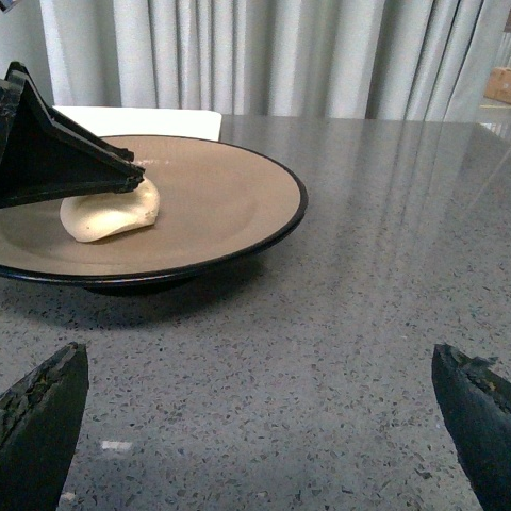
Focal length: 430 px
Query: how far till the fingertips are even with the black-rimmed beige plate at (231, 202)
Give it in inches. No need to be exact. Number only.
Result: 8
